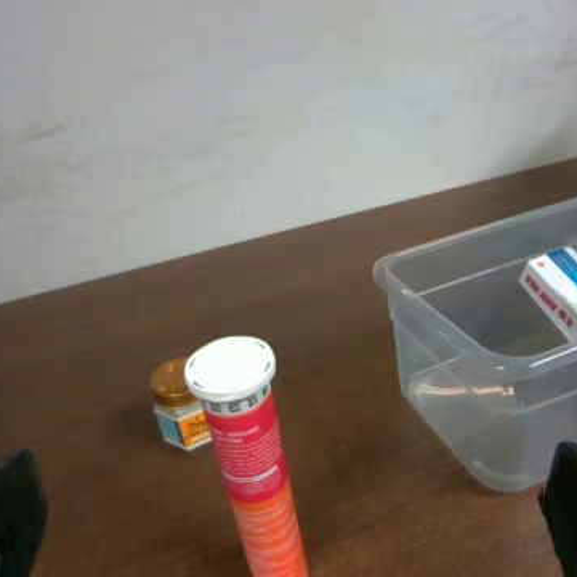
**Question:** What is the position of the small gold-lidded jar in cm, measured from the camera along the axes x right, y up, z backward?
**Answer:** -7.7, -7.5, -33.1

